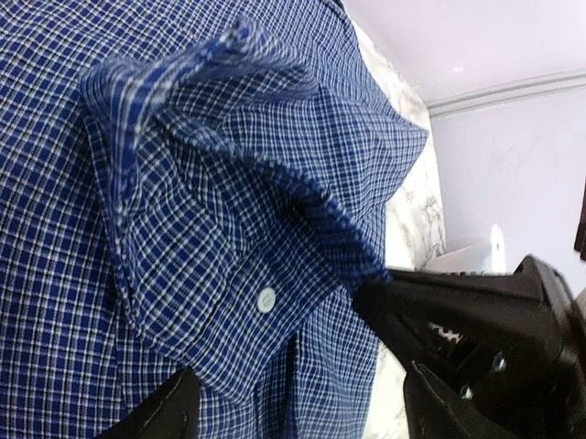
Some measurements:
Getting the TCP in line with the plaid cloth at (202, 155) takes 1.6 in left and 2.5 in up.
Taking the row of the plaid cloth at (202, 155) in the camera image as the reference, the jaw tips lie below it.
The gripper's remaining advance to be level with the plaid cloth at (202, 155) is 2.4 in.
